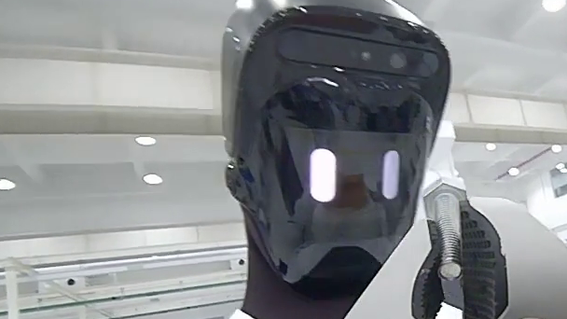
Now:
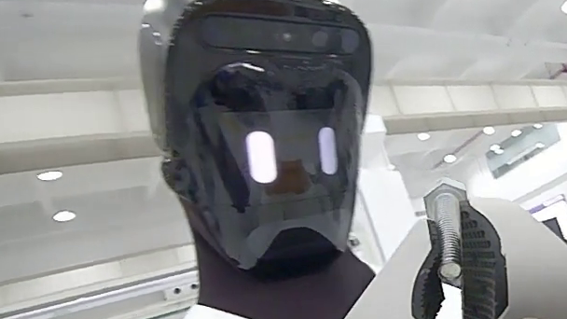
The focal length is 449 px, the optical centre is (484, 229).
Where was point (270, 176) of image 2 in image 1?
[330, 196]
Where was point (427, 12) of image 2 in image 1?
[511, 26]
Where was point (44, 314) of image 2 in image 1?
[120, 266]
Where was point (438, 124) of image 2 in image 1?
[507, 136]
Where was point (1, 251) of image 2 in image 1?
[93, 203]
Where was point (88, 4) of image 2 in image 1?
out of view
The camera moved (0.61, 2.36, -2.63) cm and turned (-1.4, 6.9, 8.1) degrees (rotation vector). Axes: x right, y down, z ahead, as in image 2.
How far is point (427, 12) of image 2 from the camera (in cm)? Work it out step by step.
In image 1: (511, 26)
Lens distortion: small
Without the rotation = (511, 26) rotated by (1.4, -6.9, -8.1) degrees = (427, 14)
Shift in y = 14 − 12 = 2 px, too small to triangulate
Depth ≈ 533.2 cm
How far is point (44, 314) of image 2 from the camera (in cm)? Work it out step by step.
In image 1: (120, 266)
Lens distortion: too large to triangulate
Depth ≈ 503.1 cm
